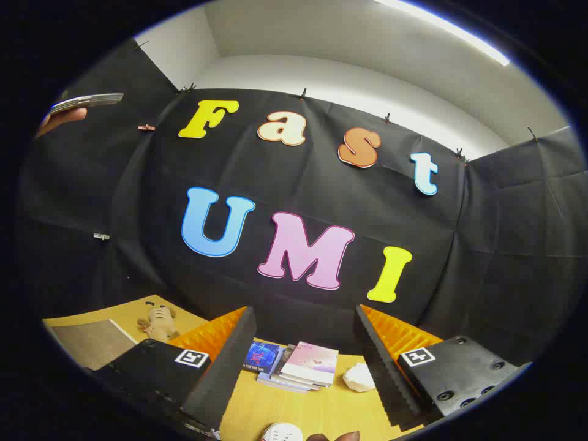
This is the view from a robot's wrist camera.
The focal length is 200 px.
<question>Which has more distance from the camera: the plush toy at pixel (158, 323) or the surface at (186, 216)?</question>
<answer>The surface at (186, 216), by depth.</answer>
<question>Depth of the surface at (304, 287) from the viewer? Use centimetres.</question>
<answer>That's 81.4 centimetres.</answer>
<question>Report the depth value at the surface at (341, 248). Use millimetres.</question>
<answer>Estimated at 829 millimetres.</answer>
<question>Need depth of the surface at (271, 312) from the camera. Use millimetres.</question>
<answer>803 millimetres, roughly.</answer>
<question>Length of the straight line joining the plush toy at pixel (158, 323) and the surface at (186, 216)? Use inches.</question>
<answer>Around 22.6 inches.</answer>
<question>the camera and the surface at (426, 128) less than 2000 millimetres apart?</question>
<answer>yes</answer>
